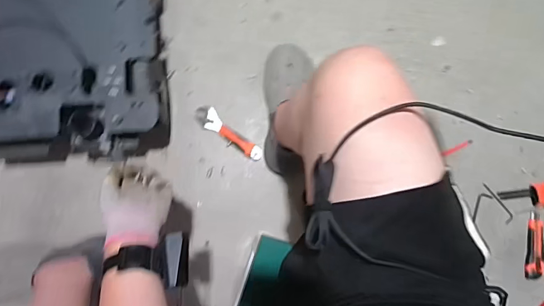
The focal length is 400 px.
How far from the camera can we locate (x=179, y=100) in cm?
95.6

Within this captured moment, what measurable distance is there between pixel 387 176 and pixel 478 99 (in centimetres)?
70.7

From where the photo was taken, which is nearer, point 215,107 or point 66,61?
point 66,61

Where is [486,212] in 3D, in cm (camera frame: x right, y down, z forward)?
(53.6, 14.7, 97.4)

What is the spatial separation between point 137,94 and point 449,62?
0.76 metres

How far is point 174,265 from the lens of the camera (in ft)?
1.73

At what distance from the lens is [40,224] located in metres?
0.93

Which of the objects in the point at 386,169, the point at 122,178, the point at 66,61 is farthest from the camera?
the point at 66,61

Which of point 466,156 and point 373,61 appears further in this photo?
point 466,156

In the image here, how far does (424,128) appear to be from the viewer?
446 millimetres

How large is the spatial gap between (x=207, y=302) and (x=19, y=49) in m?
0.64

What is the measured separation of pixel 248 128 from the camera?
997 mm

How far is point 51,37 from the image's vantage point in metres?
0.79

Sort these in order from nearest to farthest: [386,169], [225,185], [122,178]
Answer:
1. [386,169]
2. [122,178]
3. [225,185]

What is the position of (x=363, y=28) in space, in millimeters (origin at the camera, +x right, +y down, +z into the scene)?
(239, -323, 1017)

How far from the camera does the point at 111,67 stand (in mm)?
783

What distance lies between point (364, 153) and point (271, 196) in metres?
0.52

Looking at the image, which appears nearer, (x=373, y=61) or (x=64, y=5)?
(x=373, y=61)

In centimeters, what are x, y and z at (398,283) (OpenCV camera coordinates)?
(14.4, 14.8, 45.1)

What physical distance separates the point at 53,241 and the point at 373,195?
75.6 centimetres

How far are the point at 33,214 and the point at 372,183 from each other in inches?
32.16

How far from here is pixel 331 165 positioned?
44.2 cm

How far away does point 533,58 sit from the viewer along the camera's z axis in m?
0.93
